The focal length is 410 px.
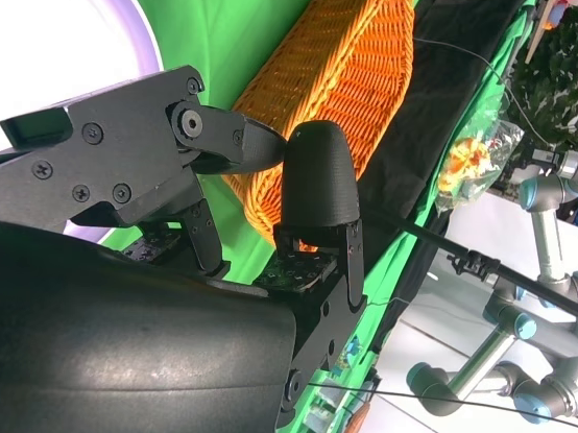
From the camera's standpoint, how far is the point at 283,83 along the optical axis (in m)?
0.36

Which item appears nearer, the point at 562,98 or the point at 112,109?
the point at 112,109

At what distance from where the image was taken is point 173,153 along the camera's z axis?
0.372 ft

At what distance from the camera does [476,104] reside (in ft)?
3.37

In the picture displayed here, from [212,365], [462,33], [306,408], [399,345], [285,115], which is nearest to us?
[212,365]

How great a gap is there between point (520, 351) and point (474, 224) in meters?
0.62

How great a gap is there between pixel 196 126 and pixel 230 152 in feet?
0.06

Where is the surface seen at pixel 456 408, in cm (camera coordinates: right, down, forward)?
(56.4, 64.8, 133.9)

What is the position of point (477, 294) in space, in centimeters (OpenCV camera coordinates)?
(75.2, 31.3, 159.0)

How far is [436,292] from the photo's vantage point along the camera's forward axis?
5.574 ft

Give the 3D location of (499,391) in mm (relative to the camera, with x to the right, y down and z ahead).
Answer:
(822, 687, 1546)

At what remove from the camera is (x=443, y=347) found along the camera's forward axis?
1.85 m

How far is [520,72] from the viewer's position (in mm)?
4297

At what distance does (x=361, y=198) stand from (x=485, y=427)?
1437 millimetres

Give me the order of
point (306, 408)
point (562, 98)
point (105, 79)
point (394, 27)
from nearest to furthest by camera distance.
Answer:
point (105, 79), point (394, 27), point (306, 408), point (562, 98)

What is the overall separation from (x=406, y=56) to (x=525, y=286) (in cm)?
58.9

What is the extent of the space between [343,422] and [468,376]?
0.60 m

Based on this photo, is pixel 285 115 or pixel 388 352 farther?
pixel 388 352

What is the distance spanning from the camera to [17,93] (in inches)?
8.58

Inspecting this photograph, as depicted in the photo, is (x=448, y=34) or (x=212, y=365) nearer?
(x=212, y=365)

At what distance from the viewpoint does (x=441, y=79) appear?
1.01m

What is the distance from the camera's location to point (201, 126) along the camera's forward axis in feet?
0.40

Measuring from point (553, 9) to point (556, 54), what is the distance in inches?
52.78
